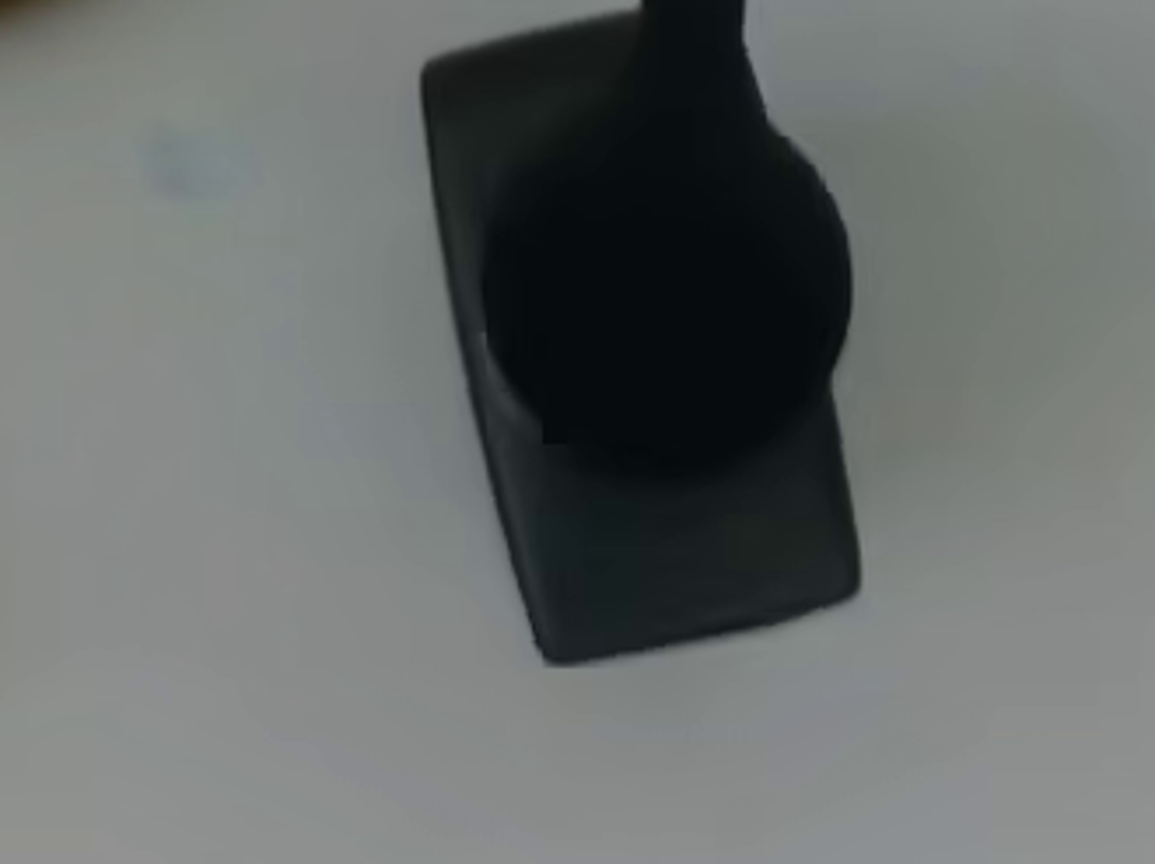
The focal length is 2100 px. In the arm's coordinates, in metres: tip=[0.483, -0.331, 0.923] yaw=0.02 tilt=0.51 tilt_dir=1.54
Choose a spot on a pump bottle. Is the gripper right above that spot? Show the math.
Pump bottle: at (631, 341)
Going straight down, the gripper lands at: (557, 596)
Gap right in the image ~ 0.005 m
Gap up in the image ~ 0.024 m
Image right, in the arm's axes = (cos(yaw), sin(yaw)) = (cos(0.02), sin(0.02)) = (1.000, 0.020)
Image up, in the arm's axes = (-sin(yaw), cos(yaw)) = (-0.020, 1.000)
Move = gap right * image right + gap up * image up = 0.005 * (1.000, 0.020) + 0.024 * (-0.020, 1.000) = (0.005, 0.024) m
Target = tip + move = (0.483, -0.331) + (0.005, 0.024) = (0.488, -0.307) m
Distance to move = sqrt(0.005**2 + 0.024**2) = 0.025 m
Lined up (within 0.02 m)? 0.025 >= 0.02, so no
